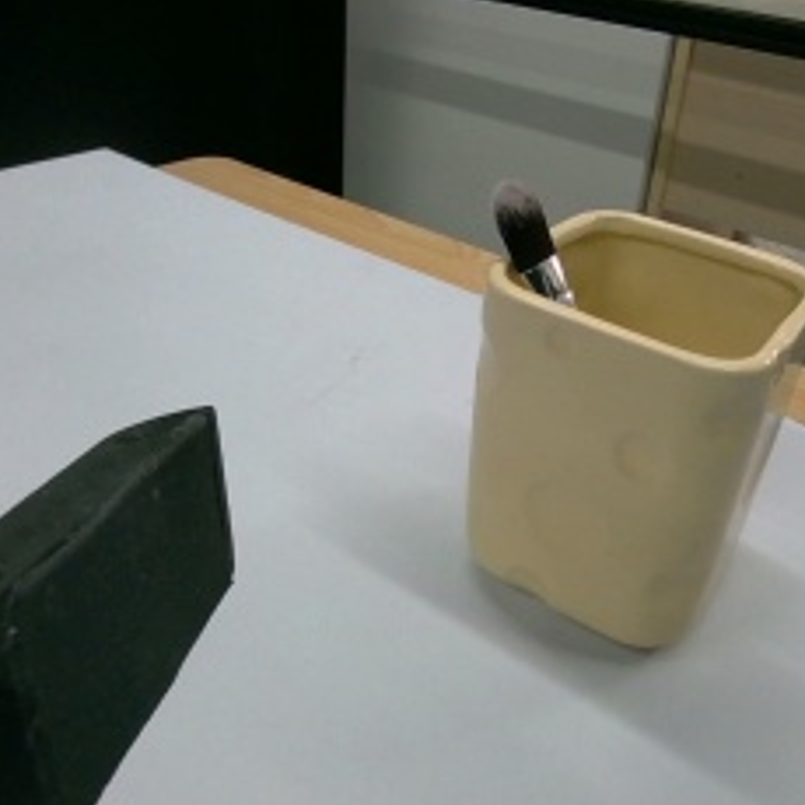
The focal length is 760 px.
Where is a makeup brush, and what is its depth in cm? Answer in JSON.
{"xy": [516, 204], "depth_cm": 21.1}
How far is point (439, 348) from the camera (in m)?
0.384
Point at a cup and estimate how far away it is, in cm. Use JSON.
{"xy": [635, 379], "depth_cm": 18.5}
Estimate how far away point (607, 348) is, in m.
0.185
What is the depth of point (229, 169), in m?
0.640
